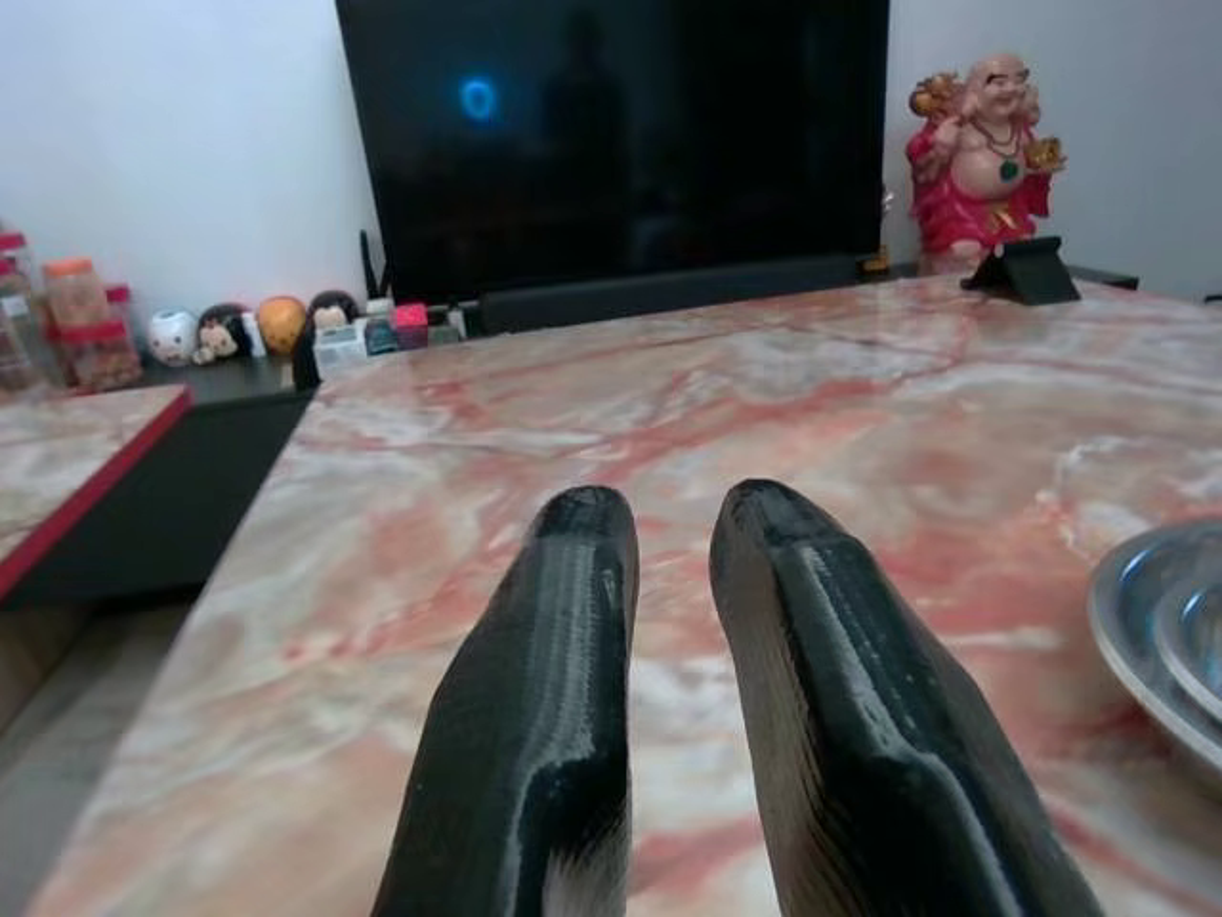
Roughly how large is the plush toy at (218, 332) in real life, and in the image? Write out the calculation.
Physical span ≈ 10.8 cm
Edge pixels: (214, 307), (223, 358)
Apparent span = √((223 − 214)² + (358 − 307)²) = 52 px
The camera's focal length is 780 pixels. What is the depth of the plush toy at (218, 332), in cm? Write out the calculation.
Depth = focal length × physical span / apparent span = 780 × 10.8 / 52 = 162.0 cm
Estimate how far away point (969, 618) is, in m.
0.34
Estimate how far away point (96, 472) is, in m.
0.63
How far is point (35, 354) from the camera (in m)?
1.38
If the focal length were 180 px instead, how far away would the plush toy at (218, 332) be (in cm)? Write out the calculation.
Depth = focal length × physical span / apparent span = 180 × 10.8 / 52 = 37.4 cm
